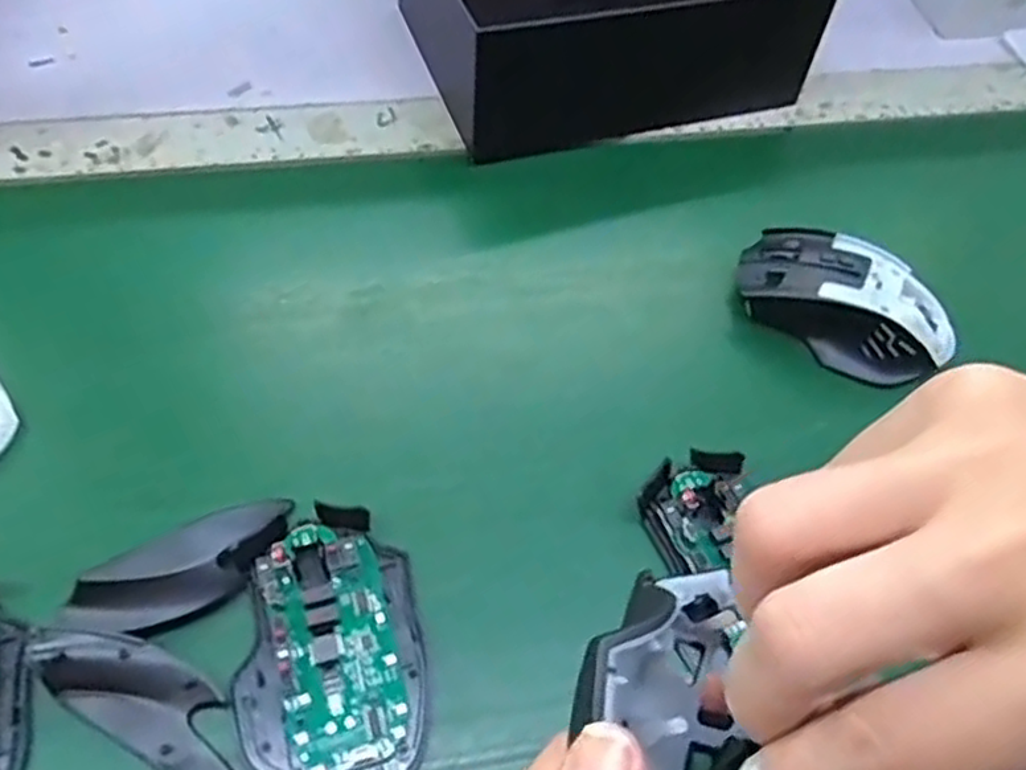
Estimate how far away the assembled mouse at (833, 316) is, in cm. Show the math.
Edges: (755, 242), (944, 367)
Real size ≈ 11.8 cm
Size in the image = √((944 - 755)² + (367 - 242)²) = 227 px
Focal length ≈ 830 px
Distance = focal length × real size / size in the image = 830 × 11.8 / 227 = 43.1 cm
